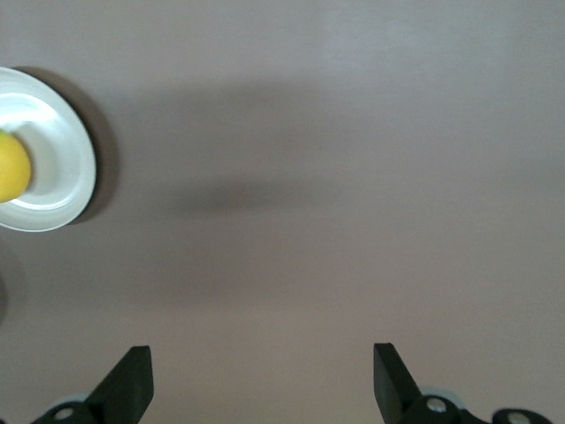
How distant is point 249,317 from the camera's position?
0.528 metres

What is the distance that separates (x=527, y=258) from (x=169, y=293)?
47.3 cm

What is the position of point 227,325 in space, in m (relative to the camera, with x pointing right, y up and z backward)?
(-0.078, -0.161, -0.536)

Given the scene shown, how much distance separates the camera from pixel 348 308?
1.677ft

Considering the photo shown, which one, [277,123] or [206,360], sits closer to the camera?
[277,123]

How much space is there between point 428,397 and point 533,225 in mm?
433

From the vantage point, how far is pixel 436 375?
1.771 ft

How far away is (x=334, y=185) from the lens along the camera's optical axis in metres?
0.451

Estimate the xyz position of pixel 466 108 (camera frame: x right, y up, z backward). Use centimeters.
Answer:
(20.2, 11.4, -40.9)

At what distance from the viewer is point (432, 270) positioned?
48.1 cm

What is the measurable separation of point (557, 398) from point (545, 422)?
1.957 feet

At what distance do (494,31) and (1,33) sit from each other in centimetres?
53.2

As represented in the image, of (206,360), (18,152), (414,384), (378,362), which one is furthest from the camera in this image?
(206,360)

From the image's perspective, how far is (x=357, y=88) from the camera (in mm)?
411

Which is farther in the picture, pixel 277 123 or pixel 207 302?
pixel 207 302

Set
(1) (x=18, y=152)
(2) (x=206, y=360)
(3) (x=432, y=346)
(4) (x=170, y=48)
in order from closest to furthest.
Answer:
1. (4) (x=170, y=48)
2. (1) (x=18, y=152)
3. (3) (x=432, y=346)
4. (2) (x=206, y=360)

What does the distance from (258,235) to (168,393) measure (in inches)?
12.42

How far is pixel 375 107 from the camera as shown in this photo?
41.6 cm

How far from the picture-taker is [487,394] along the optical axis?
1.788 feet

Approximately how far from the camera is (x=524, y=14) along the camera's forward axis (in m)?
0.373

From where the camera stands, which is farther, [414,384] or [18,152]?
[18,152]

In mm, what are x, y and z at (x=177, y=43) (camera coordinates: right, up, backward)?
(-114, 183, -410)

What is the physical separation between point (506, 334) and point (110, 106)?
588mm
